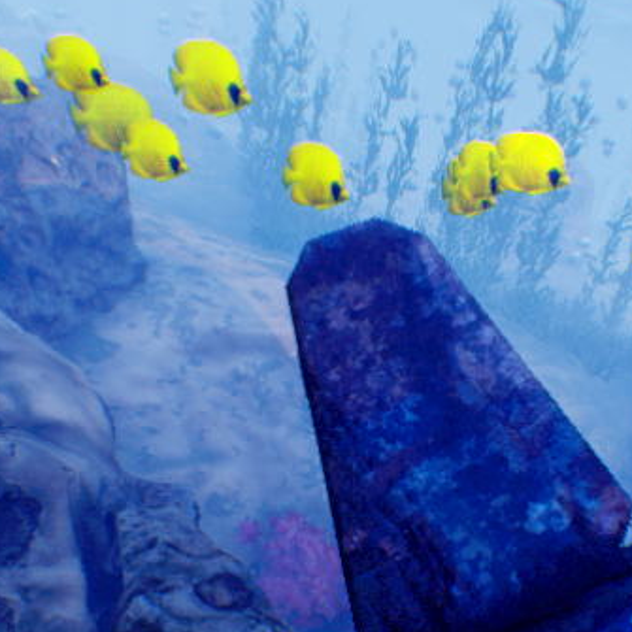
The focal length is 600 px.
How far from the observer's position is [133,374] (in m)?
9.95

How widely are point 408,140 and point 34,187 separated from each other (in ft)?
34.2

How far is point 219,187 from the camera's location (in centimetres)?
2173

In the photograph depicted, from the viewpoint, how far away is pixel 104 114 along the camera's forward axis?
5.91 metres

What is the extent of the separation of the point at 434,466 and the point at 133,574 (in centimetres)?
273

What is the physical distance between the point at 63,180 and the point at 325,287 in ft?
26.9

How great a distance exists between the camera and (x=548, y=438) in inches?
121

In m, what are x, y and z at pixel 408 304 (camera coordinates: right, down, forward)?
(0.56, -0.05, 3.55)

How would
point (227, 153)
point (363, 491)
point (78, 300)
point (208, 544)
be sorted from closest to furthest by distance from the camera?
point (363, 491) → point (208, 544) → point (78, 300) → point (227, 153)

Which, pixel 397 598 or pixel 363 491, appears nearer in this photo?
pixel 397 598

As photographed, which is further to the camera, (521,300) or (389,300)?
(521,300)

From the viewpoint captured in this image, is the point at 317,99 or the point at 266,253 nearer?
the point at 266,253

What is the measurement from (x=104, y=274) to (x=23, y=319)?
5.84 feet

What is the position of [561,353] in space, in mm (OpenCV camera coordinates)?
(7083, 1083, 16578)

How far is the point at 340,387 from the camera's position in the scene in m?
3.31

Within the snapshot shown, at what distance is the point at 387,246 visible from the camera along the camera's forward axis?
12.3 ft

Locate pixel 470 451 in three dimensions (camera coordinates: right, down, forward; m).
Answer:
(0.83, 0.73, 3.07)

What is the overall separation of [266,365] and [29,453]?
5759mm

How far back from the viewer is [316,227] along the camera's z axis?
66.1ft

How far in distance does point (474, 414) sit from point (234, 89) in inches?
129

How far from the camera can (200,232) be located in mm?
15342

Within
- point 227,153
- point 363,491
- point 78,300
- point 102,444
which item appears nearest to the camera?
point 363,491

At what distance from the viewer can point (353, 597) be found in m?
2.77
